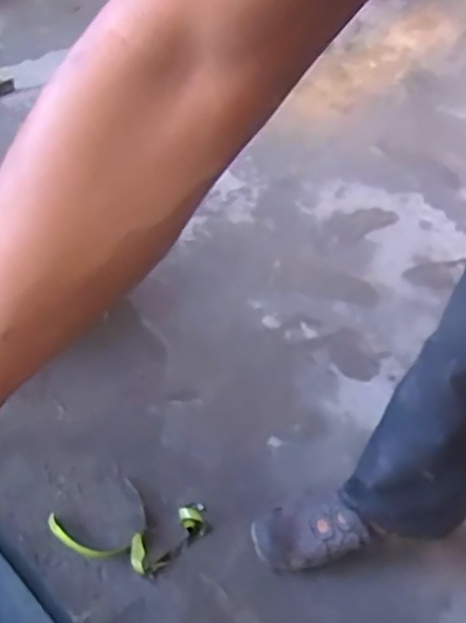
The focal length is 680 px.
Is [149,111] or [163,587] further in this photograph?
[163,587]

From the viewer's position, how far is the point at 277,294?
141.0 cm

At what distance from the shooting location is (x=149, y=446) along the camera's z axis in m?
1.064

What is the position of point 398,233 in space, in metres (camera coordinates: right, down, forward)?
(0.351, -0.162, 1.594)

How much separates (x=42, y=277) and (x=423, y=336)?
110.6 cm

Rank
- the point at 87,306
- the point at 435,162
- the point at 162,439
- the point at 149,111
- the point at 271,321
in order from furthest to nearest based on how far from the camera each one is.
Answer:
the point at 435,162 > the point at 271,321 > the point at 162,439 > the point at 87,306 > the point at 149,111

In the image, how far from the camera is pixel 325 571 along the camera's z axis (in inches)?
37.78

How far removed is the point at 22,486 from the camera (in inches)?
37.83

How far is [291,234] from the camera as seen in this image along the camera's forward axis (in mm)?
1542

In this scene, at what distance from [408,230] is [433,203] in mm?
113

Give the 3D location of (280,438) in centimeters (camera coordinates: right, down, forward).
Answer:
(7.5, 21.1, 111.8)

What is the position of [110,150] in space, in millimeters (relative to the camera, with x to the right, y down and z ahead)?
(-54, -68, 298)

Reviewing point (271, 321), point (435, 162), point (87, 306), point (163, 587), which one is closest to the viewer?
point (87, 306)

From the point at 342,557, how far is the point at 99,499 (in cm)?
36.1

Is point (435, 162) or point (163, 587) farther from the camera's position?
point (435, 162)

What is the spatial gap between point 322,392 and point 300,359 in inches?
3.07

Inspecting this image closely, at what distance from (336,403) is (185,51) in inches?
37.94

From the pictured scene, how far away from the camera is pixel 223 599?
902 millimetres

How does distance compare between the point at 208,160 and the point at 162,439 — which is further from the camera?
the point at 162,439

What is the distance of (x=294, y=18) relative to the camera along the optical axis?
277mm

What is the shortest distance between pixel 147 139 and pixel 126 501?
771 mm

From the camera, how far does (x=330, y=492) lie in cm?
104.6

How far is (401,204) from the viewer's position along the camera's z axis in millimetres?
1656
